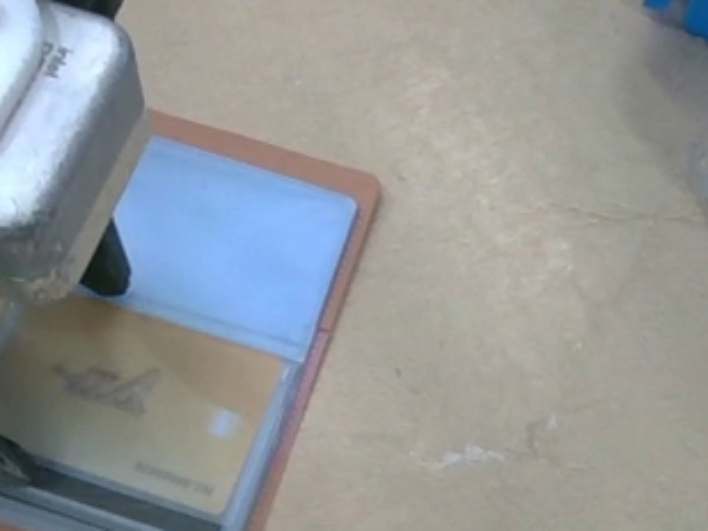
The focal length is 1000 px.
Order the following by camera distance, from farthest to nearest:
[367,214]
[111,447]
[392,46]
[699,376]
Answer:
[392,46] > [367,214] > [699,376] > [111,447]

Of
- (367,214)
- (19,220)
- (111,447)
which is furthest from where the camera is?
(367,214)

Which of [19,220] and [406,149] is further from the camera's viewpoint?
[406,149]

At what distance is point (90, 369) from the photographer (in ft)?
1.026

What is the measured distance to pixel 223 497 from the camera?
11.52 inches

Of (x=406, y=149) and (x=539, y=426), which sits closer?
(x=539, y=426)

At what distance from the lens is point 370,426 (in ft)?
1.045

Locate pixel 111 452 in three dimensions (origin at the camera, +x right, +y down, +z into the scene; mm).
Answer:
(-73, 57, 300)

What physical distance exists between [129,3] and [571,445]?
228mm

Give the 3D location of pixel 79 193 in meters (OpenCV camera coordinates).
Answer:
(-0.043, -0.011, 0.161)

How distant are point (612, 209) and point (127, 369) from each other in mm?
172

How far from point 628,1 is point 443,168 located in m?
0.100

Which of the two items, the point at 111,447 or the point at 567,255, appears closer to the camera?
the point at 111,447

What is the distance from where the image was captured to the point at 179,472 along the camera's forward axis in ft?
0.973

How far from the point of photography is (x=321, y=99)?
368 millimetres

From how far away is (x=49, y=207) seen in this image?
15.3 centimetres

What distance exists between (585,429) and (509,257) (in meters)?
0.065

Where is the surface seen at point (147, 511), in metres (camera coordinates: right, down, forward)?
(-0.061, 0.073, 0.292)

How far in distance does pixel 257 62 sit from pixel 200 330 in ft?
0.354

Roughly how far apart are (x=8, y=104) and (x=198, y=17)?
0.788 ft

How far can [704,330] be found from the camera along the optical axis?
328 millimetres

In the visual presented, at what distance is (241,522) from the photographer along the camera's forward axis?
0.293 m

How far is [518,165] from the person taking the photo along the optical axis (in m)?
0.355
